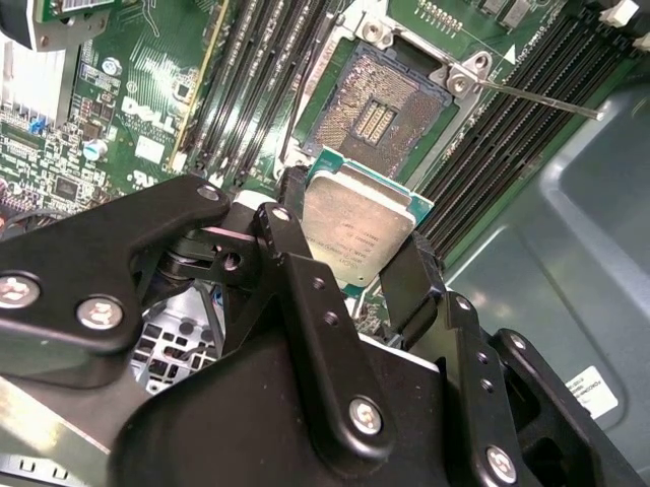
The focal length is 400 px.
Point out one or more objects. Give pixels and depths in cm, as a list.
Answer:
- cpu (359,227): 14.8 cm

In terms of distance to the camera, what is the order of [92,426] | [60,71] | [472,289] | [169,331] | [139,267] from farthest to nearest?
1. [169,331]
2. [472,289]
3. [60,71]
4. [139,267]
5. [92,426]

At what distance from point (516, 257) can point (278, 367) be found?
0.171 metres

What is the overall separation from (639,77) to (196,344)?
0.306 m

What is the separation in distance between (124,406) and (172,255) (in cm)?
4.7

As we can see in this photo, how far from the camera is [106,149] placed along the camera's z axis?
8.20 inches

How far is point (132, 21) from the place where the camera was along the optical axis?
6.86 inches

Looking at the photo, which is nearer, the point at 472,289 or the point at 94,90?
the point at 94,90

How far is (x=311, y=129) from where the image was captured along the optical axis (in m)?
0.198

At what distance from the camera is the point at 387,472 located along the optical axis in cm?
6.3

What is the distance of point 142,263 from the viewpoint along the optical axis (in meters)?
0.084

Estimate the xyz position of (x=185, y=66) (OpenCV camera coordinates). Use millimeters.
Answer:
(-64, -81, 185)

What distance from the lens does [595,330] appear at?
0.151 m

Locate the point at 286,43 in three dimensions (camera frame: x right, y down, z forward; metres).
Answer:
(-0.016, -0.087, 0.177)

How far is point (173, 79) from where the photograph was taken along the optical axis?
0.617ft

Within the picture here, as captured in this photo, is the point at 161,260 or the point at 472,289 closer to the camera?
the point at 161,260

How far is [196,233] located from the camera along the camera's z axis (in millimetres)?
101

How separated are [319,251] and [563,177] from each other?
0.137 meters
